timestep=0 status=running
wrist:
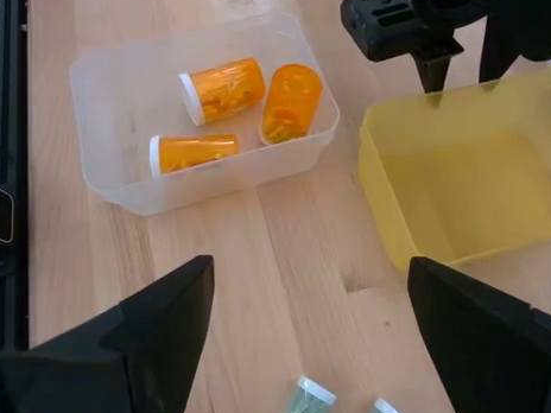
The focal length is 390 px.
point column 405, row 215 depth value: 0.32 m
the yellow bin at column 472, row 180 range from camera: 0.34 m
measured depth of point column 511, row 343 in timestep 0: 0.06 m
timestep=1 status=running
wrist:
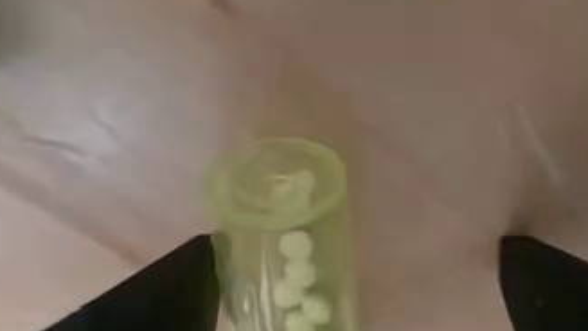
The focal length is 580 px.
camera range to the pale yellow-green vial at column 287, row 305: 0.10 m
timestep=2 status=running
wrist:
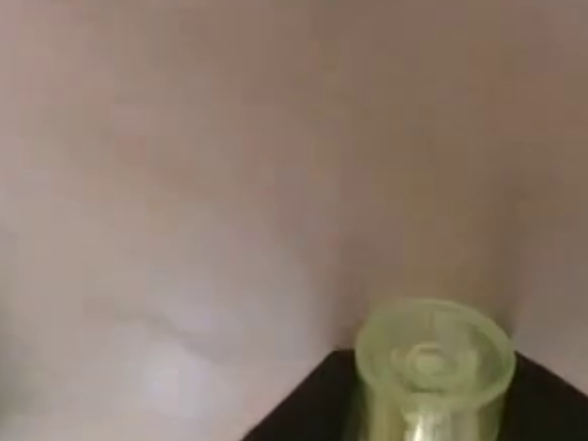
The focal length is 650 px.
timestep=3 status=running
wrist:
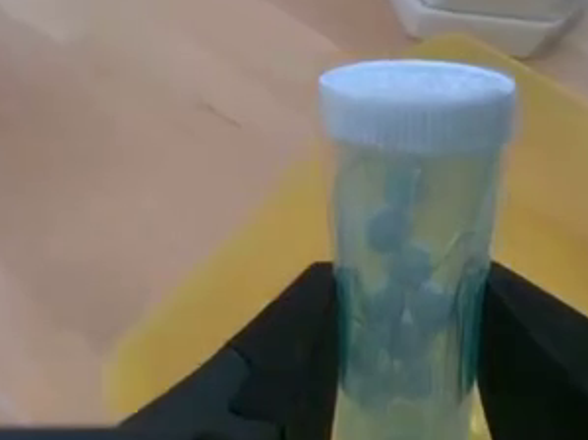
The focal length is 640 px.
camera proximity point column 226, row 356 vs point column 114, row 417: Point column 226, row 356
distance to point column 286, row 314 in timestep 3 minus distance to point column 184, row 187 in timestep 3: -0.22 m
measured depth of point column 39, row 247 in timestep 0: 0.31 m
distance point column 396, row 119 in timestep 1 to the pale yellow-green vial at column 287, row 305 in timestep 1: 0.04 m
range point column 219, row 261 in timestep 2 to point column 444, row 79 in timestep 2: 0.04 m
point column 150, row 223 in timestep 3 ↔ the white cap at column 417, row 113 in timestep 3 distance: 0.22 m
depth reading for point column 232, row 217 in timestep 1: 0.10 m
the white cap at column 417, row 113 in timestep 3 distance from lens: 0.09 m
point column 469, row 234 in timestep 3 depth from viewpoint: 0.09 m
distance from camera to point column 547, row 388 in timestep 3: 0.07 m
